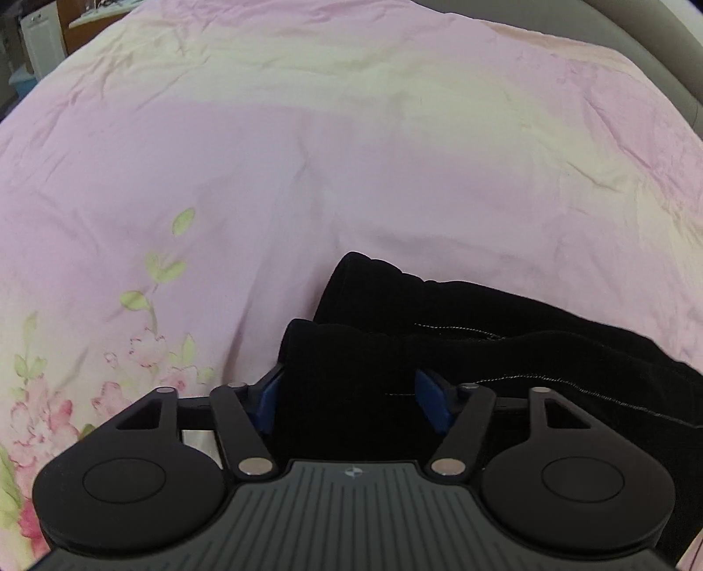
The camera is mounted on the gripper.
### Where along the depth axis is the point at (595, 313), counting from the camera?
roughly 11.7 in

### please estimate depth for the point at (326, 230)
roughly 10.7 in

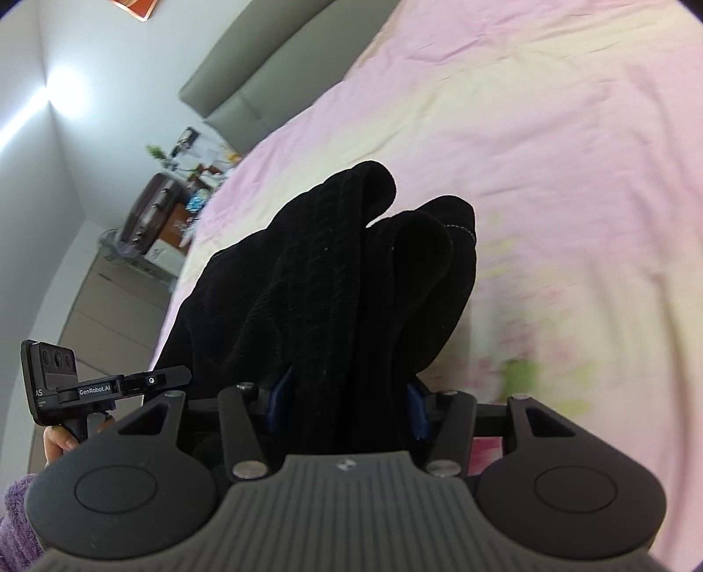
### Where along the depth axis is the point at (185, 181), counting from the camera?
roughly 76.1 in

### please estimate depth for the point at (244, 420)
roughly 3.0 in

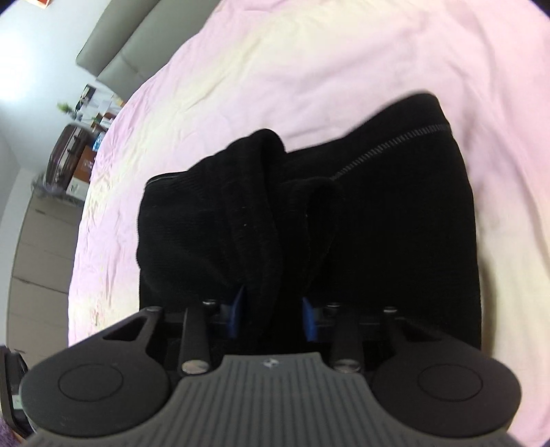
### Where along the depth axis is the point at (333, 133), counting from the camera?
roughly 9.0 in

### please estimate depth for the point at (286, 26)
roughly 13.5 in

